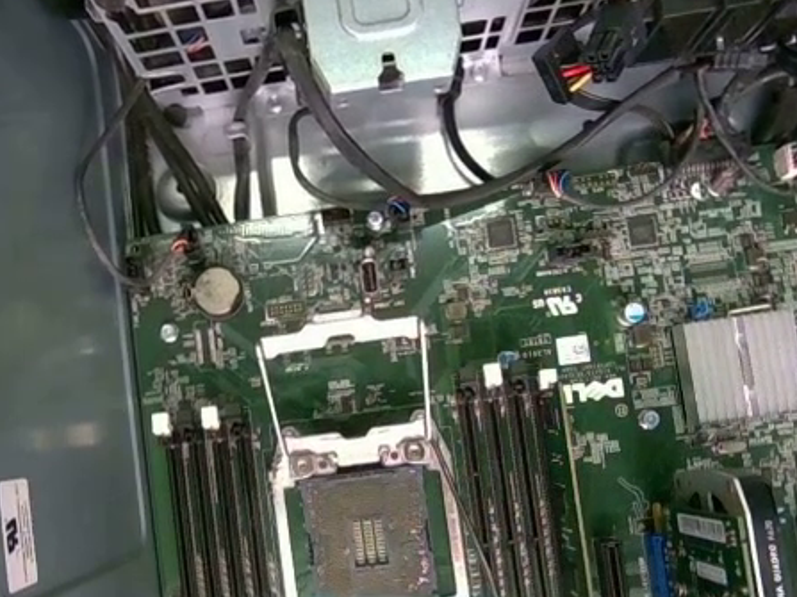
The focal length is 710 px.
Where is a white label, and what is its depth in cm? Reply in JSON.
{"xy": [15, 539], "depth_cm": 19.2}
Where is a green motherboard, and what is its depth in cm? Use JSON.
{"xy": [592, 498], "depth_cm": 29.0}
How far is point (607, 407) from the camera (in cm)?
29.2
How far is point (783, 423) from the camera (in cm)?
28.6
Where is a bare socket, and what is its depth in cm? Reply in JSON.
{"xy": [369, 539], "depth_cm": 29.3}
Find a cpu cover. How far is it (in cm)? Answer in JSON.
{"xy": [341, 360], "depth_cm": 30.1}
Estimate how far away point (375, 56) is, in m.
0.224
